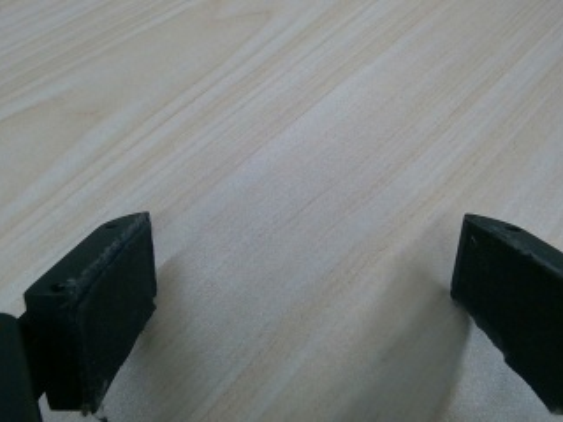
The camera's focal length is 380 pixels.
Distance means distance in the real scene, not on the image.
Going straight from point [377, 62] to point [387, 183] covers 5.5 centimetres.
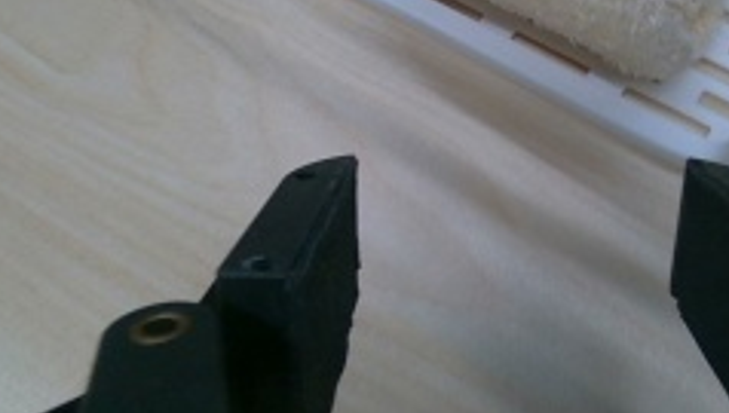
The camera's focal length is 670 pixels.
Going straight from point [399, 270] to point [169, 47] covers 9.0 centimetres.
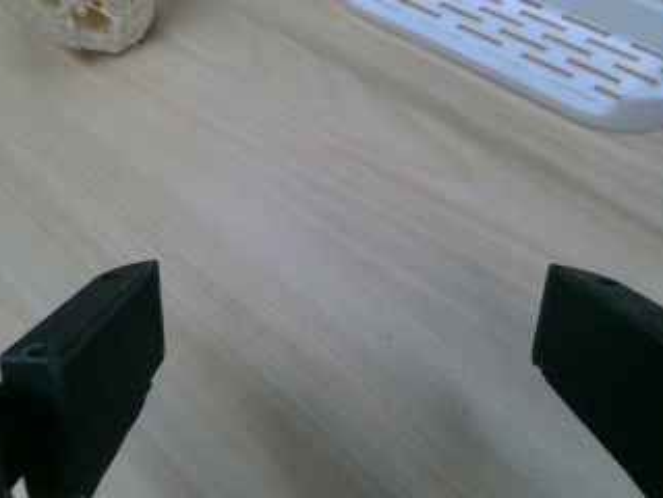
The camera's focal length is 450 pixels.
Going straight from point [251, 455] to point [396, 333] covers 5.3 centimetres.
